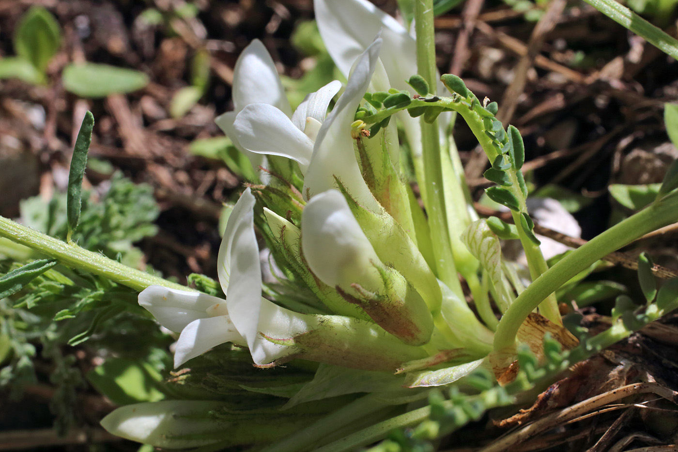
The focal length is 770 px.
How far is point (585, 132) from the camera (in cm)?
10.1
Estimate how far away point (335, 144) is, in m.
0.06
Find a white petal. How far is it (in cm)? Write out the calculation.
Pixel: (342, 140)
Edge pixels: (332, 186), (374, 40)
Apparent size = √((374 − 332)² + (186 − 40)²) = 152 px
Physical size ≈ 1.2 cm
Distance from the camera = focal length × physical size ÷ apparent size = 770 × 1.2 ÷ 152 = 6.1 cm
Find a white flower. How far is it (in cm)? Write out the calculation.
Pixel: (238, 303)
Edge pixels: (176, 366), (253, 195)
Apparent size = √((253 − 176)² + (366 − 195)²) = 188 px
Physical size ≈ 1.5 cm
Distance from the camera = focal length × physical size ÷ apparent size = 770 × 1.5 ÷ 188 = 6.1 cm
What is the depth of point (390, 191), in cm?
7.0
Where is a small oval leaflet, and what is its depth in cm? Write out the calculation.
Pixel: (78, 172)
Edge pixels: (69, 240), (87, 111)
Apparent size = √((87 − 69)² + (240 − 111)²) = 130 px
Physical size ≈ 1.2 cm
Distance from the camera = focal length × physical size ÷ apparent size = 770 × 1.2 ÷ 130 = 7.1 cm
